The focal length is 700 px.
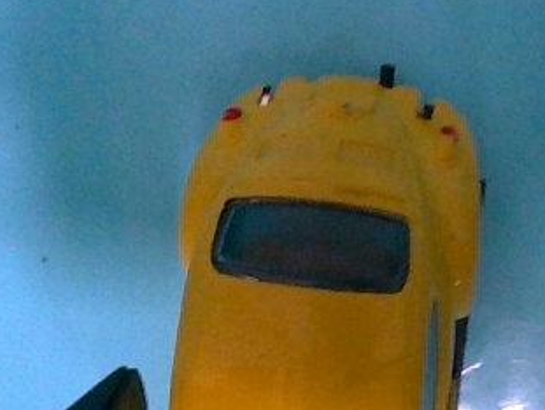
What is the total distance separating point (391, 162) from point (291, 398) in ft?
0.112

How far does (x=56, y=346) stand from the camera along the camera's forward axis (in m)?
0.150

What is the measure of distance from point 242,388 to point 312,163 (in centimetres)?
3.0

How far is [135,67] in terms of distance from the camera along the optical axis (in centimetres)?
13.4

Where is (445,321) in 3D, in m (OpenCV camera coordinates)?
(0.025, 0.017, 0.098)

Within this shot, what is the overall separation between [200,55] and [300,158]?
1.74 inches

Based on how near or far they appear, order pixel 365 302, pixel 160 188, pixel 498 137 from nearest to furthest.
pixel 365 302
pixel 498 137
pixel 160 188

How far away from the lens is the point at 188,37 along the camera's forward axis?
5.12 inches

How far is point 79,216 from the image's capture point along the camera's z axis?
5.66 inches

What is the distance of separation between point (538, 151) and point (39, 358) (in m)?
0.109

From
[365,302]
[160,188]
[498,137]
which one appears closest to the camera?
[365,302]

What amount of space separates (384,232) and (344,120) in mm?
20

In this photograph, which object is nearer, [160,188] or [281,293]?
[281,293]

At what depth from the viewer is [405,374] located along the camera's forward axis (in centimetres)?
8.2

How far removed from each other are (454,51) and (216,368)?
66mm

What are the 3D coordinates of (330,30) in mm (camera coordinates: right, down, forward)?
(10, -30, 121)

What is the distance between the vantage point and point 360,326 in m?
0.083

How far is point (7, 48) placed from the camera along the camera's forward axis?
0.466ft

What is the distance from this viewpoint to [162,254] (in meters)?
0.139

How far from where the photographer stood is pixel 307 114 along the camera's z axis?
0.102 meters

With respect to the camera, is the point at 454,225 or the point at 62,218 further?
the point at 62,218

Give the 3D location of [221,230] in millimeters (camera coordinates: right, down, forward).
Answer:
(-6, 3, 92)

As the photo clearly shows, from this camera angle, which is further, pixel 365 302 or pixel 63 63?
pixel 63 63
